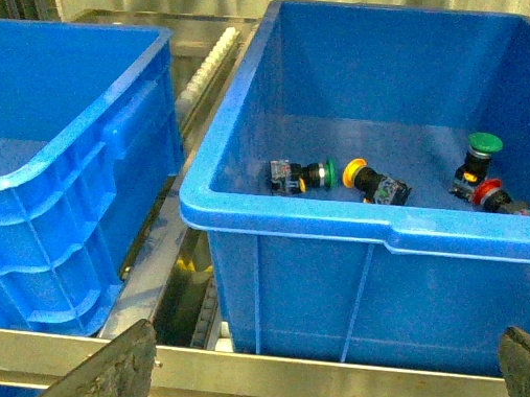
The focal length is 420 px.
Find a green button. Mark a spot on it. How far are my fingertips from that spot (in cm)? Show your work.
Where the fingertips would meet: at (319, 331), depth ≈ 10.2 cm
Green button: at (485, 143), depth ≈ 48.9 cm
Ahead = object depth - fingertip depth = 48.9 - 10.2 = 38.7 cm
Right of the fingertips ≈ 23.0 cm
Down from the fingertips ≈ -13.9 cm
Total distance = √(ahead² + right² + down²) = √(38.7² + 23.0² + (-13.9)²) = 47.1 cm
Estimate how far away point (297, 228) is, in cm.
22.3
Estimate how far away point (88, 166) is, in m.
0.309
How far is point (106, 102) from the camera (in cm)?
33.0
